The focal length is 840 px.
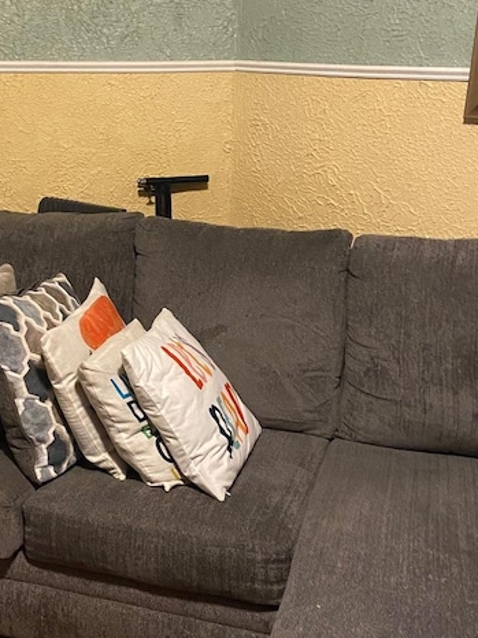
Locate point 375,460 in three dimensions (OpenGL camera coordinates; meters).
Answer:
(0.31, -0.33, -1.96)

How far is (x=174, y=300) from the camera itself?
6.88ft

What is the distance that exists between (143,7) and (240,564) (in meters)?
1.71

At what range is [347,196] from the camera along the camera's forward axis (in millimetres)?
2555

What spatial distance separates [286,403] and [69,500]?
60 cm

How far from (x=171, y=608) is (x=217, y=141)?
1.55m

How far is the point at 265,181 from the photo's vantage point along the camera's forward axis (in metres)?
2.68

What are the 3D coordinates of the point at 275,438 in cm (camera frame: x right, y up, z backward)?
(9, -29, -202)

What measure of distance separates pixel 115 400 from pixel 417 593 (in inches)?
26.8

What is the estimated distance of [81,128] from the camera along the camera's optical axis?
261 cm

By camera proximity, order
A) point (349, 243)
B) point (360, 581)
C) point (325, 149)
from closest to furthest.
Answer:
point (360, 581) → point (349, 243) → point (325, 149)

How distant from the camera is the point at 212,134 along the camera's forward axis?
106 inches

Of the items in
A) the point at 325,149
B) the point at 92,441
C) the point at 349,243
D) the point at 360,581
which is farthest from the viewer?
the point at 325,149

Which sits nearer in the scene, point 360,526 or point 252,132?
point 360,526

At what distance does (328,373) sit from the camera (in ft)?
6.73

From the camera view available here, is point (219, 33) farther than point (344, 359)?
Yes

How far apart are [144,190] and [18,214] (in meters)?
0.50

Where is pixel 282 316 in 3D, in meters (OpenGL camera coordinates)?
(0.10, 0.00, -2.05)

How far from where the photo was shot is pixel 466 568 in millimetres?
1520

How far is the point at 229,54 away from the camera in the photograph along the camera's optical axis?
8.66ft

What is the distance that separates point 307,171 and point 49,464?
1.27 meters

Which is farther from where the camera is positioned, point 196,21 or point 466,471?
point 196,21

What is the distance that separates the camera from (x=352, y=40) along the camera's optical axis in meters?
2.43
